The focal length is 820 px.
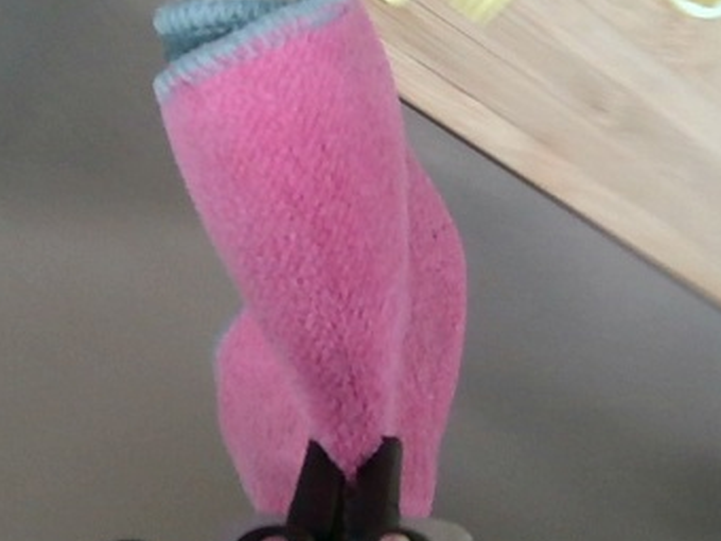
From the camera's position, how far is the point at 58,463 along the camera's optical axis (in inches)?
16.61

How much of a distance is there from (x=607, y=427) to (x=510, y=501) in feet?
0.23

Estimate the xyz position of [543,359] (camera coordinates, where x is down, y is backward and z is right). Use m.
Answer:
(0.049, -0.456, 0.102)

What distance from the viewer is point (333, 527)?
0.447 feet

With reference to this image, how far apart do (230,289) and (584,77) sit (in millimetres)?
205

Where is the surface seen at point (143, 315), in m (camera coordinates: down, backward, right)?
(0.021, -0.408, -0.105)

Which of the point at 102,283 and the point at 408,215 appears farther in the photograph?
the point at 102,283

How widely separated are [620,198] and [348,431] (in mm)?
320

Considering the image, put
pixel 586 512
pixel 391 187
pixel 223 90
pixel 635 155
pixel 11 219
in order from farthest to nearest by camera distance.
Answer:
pixel 586 512 → pixel 635 155 → pixel 11 219 → pixel 391 187 → pixel 223 90

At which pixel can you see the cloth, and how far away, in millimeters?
[325, 238], 140 millimeters

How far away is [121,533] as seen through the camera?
0.44m

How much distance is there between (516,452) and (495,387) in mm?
44

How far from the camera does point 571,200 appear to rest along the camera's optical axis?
424 millimetres

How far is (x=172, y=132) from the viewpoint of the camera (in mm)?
137

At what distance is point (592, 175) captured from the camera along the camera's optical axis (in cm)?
42.0

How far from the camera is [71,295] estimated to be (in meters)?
0.40

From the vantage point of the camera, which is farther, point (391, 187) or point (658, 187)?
point (658, 187)

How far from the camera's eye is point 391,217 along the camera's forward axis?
0.15 m
